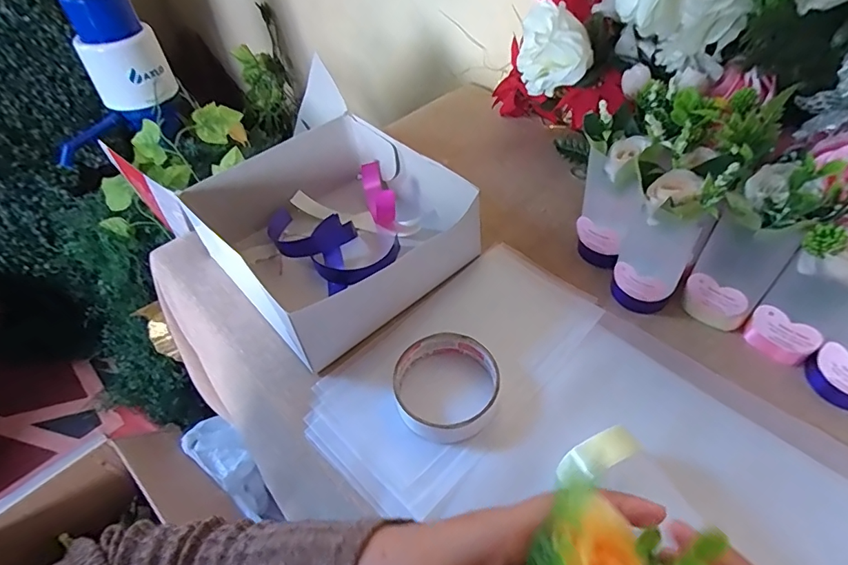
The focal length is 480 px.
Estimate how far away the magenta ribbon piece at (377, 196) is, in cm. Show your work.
Edges: (373, 161), (389, 230)
Actual size ~ 7.6 cm
Size in pixels = sqrt((389 - 373)**2 + (230 - 161)**2) = 71 px
Depth = focal length * actual size / size in pixels = 480 * 7.6 / 71 = 51.4 cm
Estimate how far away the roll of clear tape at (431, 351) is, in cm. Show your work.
Edges: (446, 332), (446, 444)
Actual size ~ 8.7 cm
Size in pixels = 444 - 332 = 112 px
Depth = focal length * actual size / size in pixels = 480 * 8.7 / 112 = 37.3 cm
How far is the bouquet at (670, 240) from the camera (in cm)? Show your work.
Edges: (697, 175), (629, 310)
Actual size ~ 12.0 cm
Size in pixels = sqrt((697 - 629)**2 + (310 - 175)**2) = 151 px
Depth = focal length * actual size / size in pixels = 480 * 12.0 / 151 = 38.1 cm
